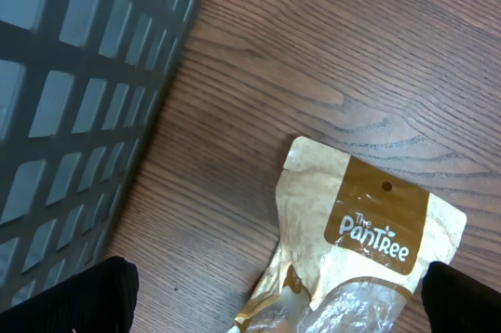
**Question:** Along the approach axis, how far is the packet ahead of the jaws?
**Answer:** Something like 9.9 centimetres.

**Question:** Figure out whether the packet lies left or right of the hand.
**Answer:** right

